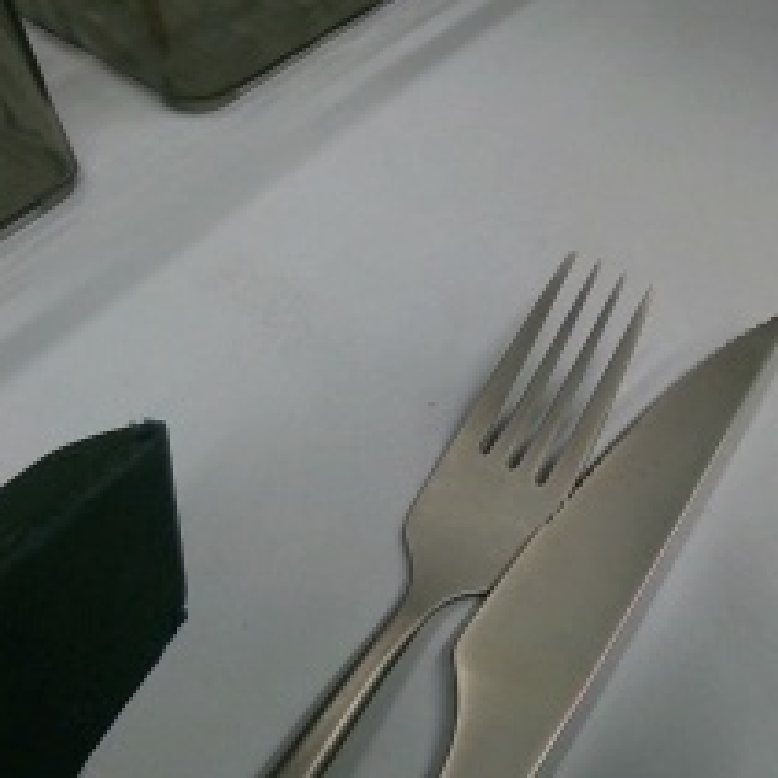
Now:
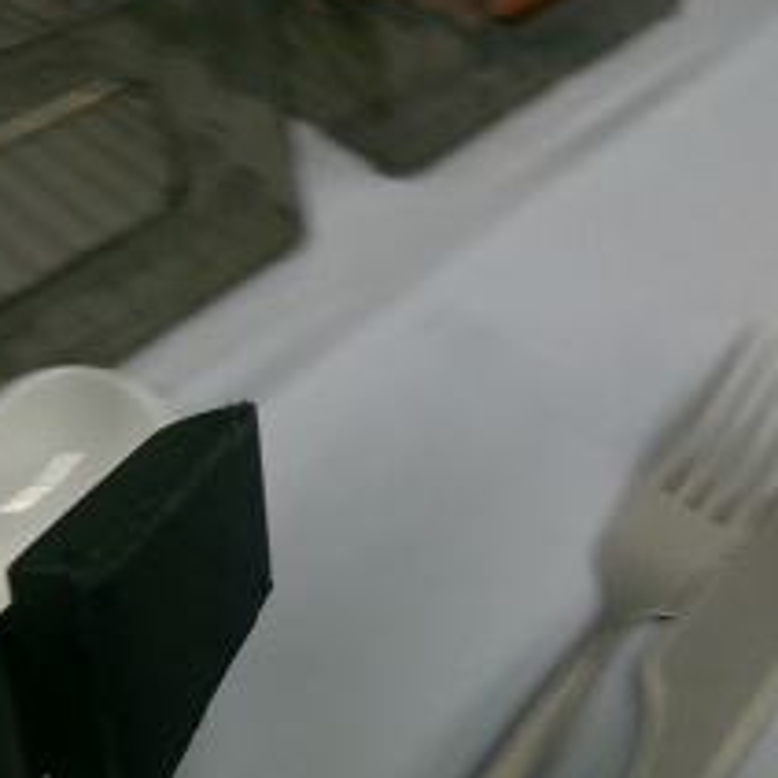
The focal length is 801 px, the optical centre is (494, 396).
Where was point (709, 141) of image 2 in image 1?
[546, 66]
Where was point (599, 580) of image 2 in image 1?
[406, 559]
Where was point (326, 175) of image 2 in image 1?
[102, 111]
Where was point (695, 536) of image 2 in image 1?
[516, 500]
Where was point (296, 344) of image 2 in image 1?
[57, 307]
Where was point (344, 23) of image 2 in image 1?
out of view
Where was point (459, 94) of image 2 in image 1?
[253, 11]
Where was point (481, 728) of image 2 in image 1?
[260, 745]
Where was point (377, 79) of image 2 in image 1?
out of view
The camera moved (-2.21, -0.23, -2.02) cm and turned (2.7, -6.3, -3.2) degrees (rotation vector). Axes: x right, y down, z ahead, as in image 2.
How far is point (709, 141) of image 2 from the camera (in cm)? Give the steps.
In image 1: (546, 66)
Lens distortion: small
With the camera's turn undone = (546, 66) rotated by (-2.7, 6.3, 3.2) degrees = (651, 111)
Shift in x = 651 − 709 = -58 px
Pixels from centre = 651 − 494 = 157 px
Depth = (focal length × move right − pixels from centre × move ahead) ÷ shift = (801 × (-2.21) − 157 × (-2.02)) ÷ (-58) = (-1770.21 − (-317.14)) ÷ (-58) = -1453.07 ÷ (-58) = 25.1 cm
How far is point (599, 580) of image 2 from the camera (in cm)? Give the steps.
In image 1: (406, 559)
Lens distortion: small
With the camera's turn undone = (406, 559) rotated by (-2.7, 6.3, 3.2) degrees = (484, 595)
Shift in x = 484 − 599 = -115 px
Pixels from centre = 484 − 494 = -10 px
Depth = (focal length × move right − pixels from centre × move ahead) ÷ shift = (801 × (-2.21) − (-10) × (-2.02)) ÷ (-115) = (-1770.21 − 20.2) ÷ (-115) = -1790.41 ÷ (-115) = 15.6 cm
